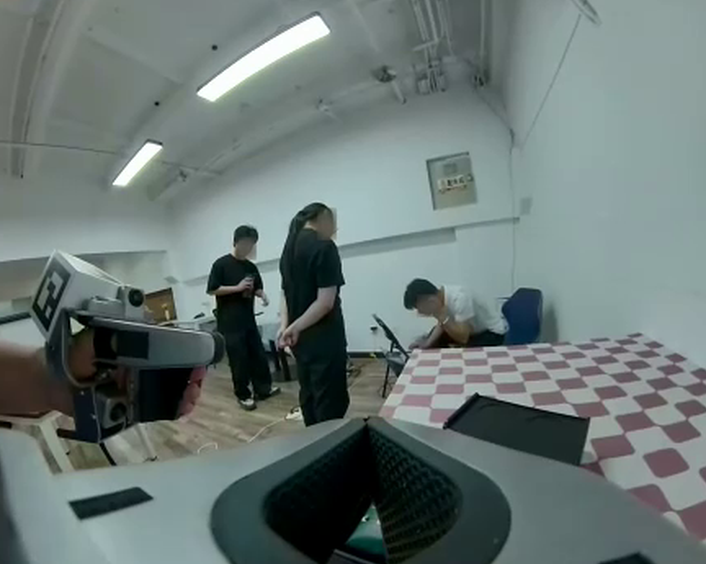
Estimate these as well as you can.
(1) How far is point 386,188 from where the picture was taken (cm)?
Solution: About 267.4 cm.
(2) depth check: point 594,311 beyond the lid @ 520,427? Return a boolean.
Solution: true
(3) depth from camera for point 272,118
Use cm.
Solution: 279.0 cm from the camera.
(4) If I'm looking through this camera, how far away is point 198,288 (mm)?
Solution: It's about 3810 mm away.
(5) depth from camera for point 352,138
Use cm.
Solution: Depth: 273.5 cm.
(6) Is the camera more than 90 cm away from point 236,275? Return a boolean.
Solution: true
